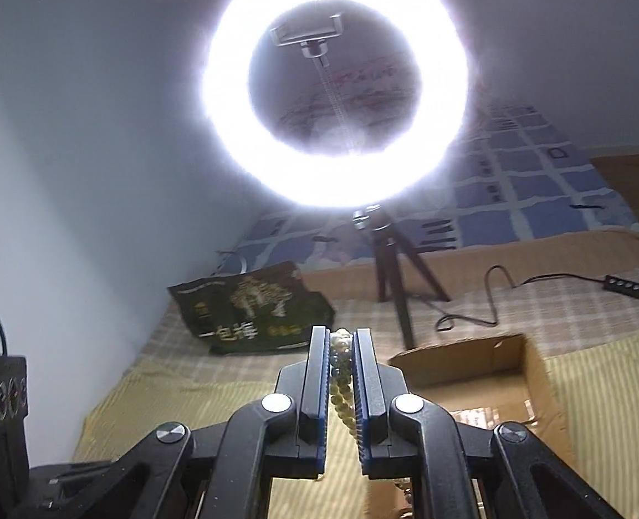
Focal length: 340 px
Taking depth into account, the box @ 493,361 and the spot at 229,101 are 0.406 m apart.
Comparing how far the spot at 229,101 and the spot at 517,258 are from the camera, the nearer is the spot at 229,101.
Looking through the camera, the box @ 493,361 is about 0.339 m away.
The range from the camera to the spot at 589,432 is 0.233 m.
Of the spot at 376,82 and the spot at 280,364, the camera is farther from the spot at 376,82.
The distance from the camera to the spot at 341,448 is 0.349 m.
